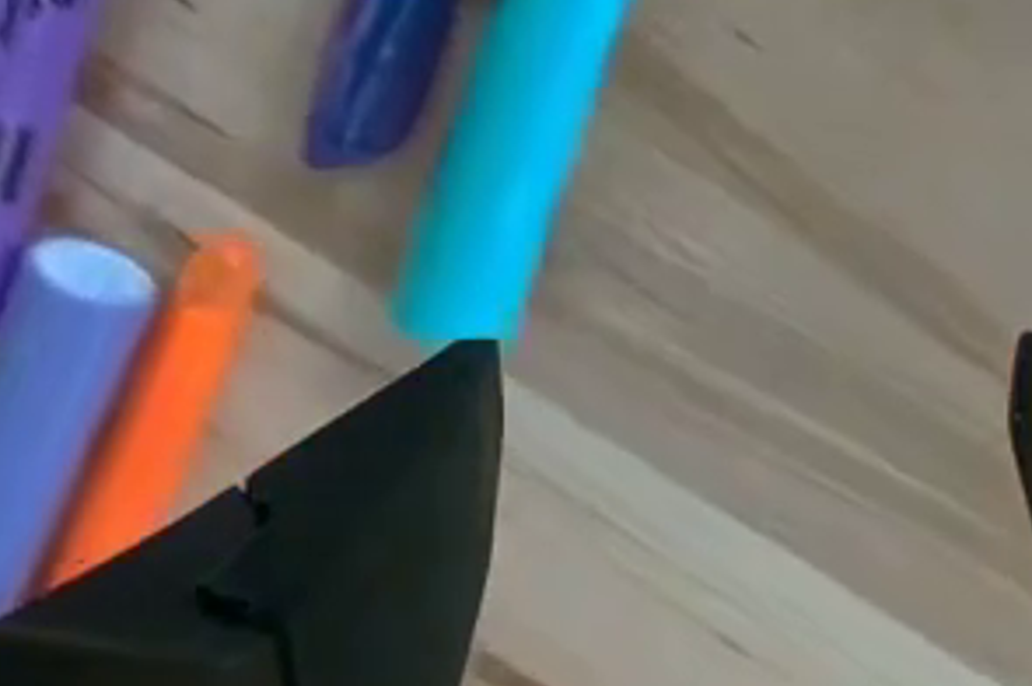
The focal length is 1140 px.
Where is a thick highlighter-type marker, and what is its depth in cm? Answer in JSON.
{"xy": [180, 372], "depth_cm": 16.5}
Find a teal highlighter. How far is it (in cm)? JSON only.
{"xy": [446, 285], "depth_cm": 15.7}
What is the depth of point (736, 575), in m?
0.190
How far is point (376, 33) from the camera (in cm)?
15.5
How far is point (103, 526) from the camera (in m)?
0.170
